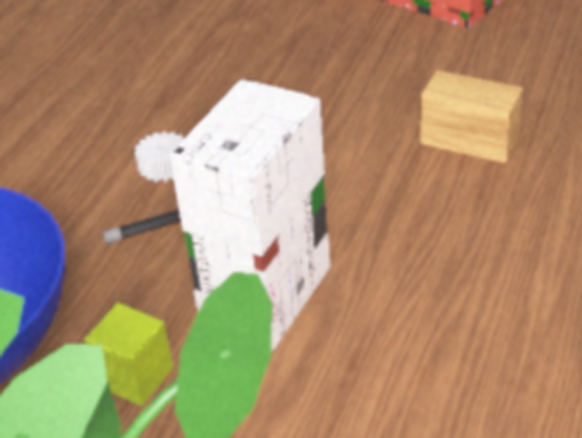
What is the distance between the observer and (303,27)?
3.585 ft

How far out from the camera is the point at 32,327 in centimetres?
69.6

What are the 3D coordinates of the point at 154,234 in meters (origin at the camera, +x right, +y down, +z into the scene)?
(-0.113, 0.012, 0.866)

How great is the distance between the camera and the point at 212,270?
0.738m

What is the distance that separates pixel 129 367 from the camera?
0.710 metres

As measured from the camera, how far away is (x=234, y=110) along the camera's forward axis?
0.713 meters

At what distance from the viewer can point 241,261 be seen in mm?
716

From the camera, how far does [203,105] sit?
3.278ft

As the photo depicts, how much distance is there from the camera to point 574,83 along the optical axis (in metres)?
0.985

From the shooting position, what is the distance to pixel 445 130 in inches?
35.88
